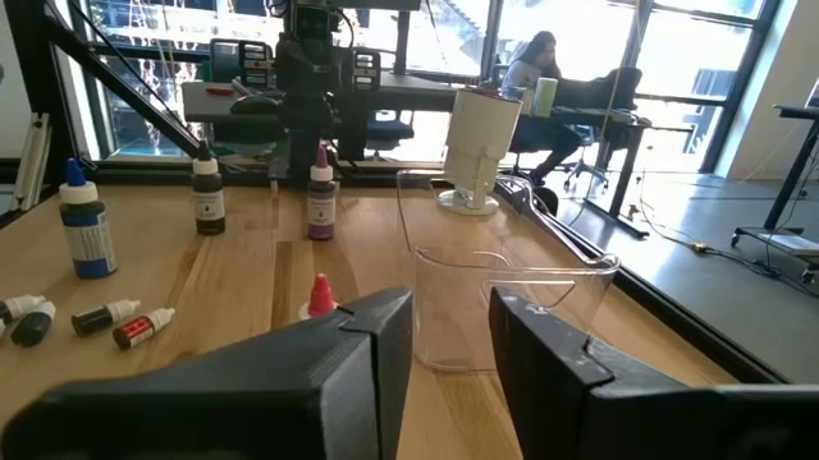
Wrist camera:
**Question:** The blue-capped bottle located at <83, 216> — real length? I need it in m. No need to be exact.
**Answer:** Approximately 0.12 m.

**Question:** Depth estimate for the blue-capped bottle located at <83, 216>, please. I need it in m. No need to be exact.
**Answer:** The depth is 0.39 m.

